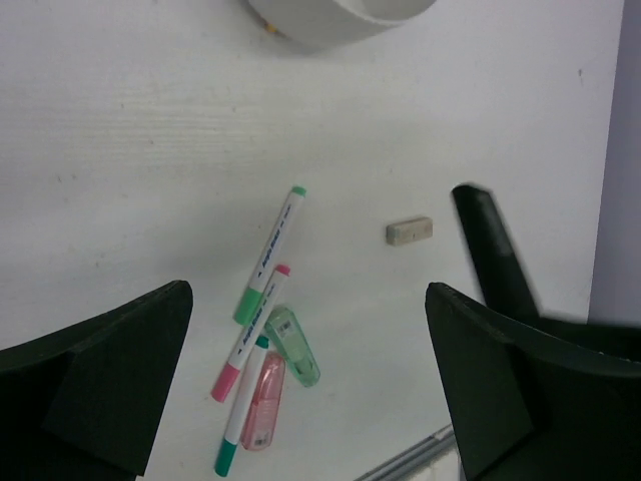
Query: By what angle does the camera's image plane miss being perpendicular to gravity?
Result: approximately 33 degrees
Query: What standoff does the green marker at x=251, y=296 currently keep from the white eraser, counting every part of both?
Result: approximately 100 mm
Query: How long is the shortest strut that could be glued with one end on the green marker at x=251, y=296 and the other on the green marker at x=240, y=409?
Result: approximately 21 mm
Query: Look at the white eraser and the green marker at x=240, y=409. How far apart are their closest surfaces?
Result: approximately 151 mm
